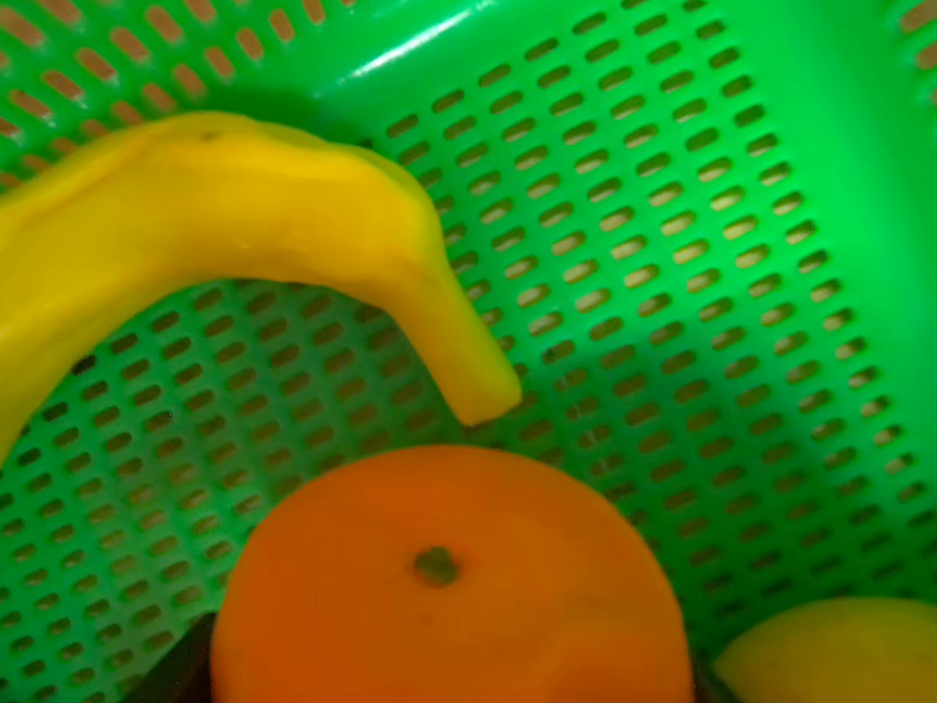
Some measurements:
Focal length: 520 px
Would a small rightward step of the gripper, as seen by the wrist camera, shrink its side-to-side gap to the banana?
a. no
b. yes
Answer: a
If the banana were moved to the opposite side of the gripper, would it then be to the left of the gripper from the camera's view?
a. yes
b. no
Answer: b
